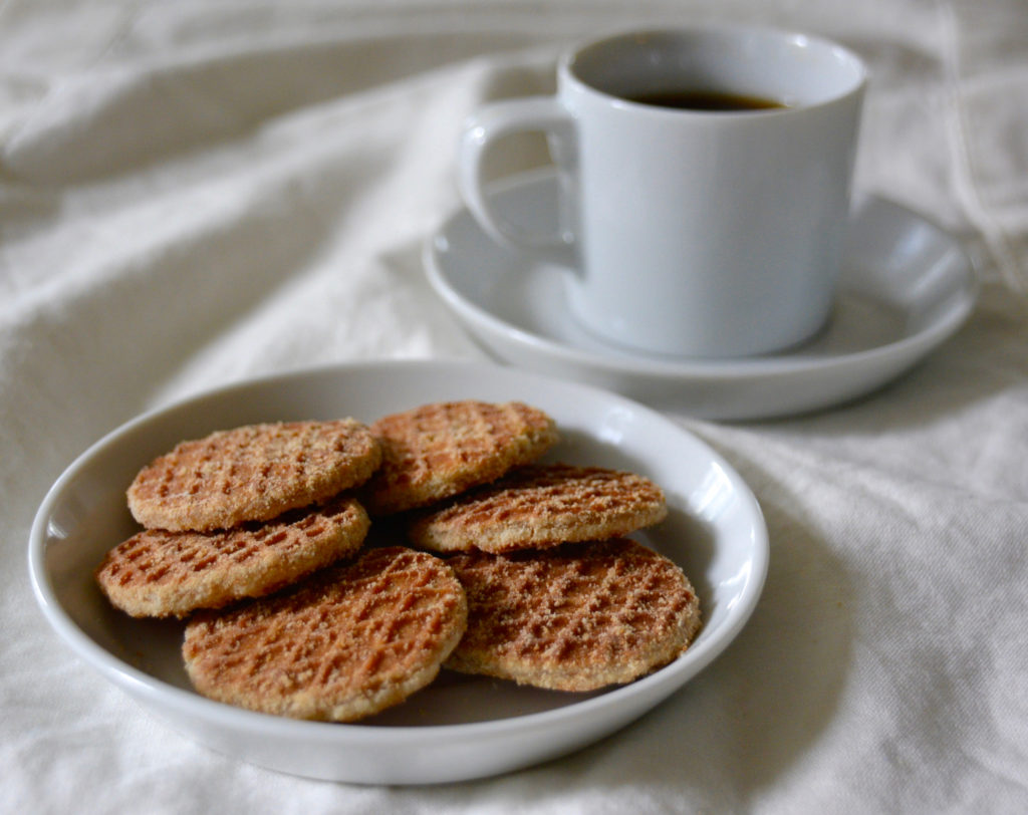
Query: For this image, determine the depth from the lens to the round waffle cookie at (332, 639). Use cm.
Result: 31.7
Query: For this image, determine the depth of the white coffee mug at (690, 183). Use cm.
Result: 40.2
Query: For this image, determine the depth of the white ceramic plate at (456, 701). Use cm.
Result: 32.4
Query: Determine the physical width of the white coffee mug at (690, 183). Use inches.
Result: 4.0
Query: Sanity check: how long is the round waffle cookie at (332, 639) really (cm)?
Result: 5.6
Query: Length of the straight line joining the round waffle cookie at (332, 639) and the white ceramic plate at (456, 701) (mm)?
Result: 29
